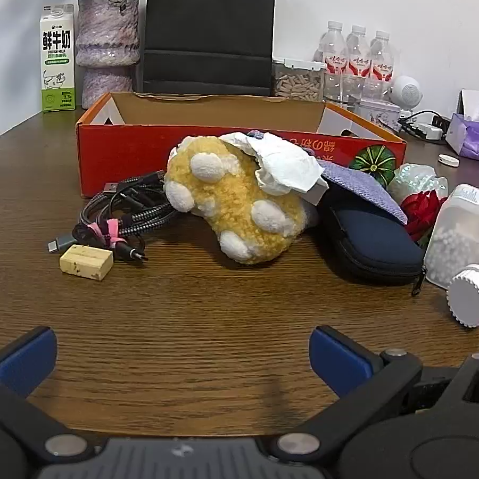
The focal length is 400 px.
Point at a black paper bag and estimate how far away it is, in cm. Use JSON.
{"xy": [208, 30], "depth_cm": 71.1}
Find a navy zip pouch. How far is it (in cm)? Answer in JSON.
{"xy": [368, 241], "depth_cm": 25.9}
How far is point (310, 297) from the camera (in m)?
0.251
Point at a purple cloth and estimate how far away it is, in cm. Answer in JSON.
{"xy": [362, 187], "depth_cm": 28.8}
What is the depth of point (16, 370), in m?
0.106
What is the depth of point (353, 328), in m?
0.223
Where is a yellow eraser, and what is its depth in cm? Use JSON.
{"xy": [87, 262], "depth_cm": 25.7}
